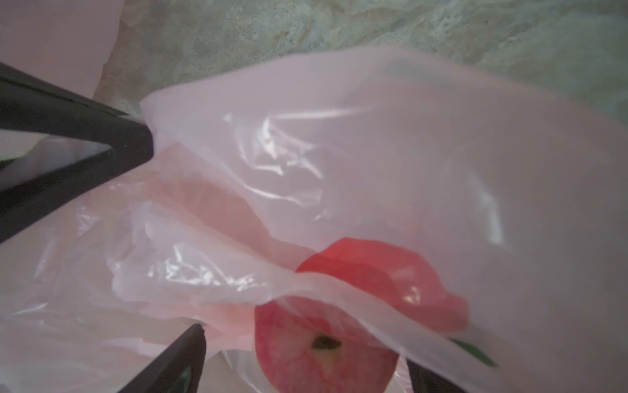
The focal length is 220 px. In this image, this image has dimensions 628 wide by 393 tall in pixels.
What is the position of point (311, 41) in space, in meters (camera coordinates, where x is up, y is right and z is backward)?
(0.120, 0.004, -0.173)

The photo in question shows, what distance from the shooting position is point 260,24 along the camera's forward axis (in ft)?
0.611

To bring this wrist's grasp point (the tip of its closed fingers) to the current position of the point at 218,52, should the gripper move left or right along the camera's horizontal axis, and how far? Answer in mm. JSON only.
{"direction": "left", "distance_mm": 78}

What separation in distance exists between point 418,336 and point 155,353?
6.84 inches

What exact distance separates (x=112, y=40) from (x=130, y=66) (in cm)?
4.2

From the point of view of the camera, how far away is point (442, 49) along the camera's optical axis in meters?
0.148

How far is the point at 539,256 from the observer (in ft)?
0.410

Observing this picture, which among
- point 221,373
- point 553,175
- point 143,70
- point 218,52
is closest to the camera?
point 553,175

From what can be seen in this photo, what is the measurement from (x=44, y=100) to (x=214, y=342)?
13.3 centimetres

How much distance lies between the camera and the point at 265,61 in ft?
0.596

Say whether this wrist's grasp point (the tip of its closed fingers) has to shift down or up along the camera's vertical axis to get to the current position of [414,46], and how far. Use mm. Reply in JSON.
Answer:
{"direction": "up", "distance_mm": 153}

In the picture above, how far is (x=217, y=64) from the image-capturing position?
0.636 ft

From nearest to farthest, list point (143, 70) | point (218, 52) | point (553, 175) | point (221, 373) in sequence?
point (553, 175) → point (221, 373) → point (218, 52) → point (143, 70)

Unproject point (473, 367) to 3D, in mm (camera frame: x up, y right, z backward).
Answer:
(-73, 81, -106)

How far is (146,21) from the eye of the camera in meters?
0.223

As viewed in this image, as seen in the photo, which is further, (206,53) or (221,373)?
(206,53)

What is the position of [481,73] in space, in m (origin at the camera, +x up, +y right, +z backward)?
(0.079, 0.113, -0.141)

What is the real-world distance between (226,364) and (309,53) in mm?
226

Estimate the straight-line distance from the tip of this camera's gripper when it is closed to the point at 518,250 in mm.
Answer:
130

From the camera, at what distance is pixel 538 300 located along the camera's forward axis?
0.122 metres

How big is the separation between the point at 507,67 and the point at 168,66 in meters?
0.270

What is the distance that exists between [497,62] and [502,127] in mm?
39

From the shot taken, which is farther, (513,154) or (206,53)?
(206,53)

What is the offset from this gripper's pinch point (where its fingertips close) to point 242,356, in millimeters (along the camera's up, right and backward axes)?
(-49, -45, -60)

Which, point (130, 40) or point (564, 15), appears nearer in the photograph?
point (564, 15)

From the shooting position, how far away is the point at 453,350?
0.093 m

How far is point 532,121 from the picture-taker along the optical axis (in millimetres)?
134
